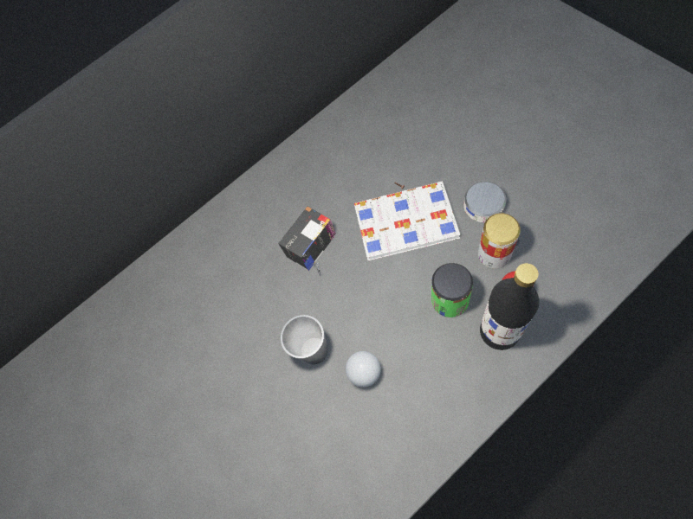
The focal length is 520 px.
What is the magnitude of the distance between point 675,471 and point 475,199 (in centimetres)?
107.5

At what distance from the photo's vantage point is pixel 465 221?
1.102 meters

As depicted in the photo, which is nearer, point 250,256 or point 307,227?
point 307,227

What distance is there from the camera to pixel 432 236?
3.544ft

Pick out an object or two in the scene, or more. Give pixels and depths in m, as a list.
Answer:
- can [498,240]: 0.944 m
- ball [363,368]: 0.942 m
- cup [305,339]: 1.035 m

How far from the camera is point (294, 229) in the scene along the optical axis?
3.512ft

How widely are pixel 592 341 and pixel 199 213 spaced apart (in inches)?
50.14

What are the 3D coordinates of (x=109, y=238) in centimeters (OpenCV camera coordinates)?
(-51.4, -4.6, 112.1)

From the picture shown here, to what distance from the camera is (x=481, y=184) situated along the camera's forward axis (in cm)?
109.2

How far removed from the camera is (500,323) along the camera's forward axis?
84.9cm

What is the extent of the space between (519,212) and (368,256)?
0.333 meters

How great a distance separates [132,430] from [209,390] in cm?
16.8

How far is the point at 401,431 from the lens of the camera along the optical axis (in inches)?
37.50

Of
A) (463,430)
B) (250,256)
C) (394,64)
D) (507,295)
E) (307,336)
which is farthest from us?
(394,64)

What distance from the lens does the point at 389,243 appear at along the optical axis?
3.570 ft

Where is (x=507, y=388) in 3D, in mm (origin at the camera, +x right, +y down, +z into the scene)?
(297, 240, 955)

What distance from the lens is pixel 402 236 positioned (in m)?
1.090

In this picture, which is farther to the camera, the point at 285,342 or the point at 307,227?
the point at 307,227
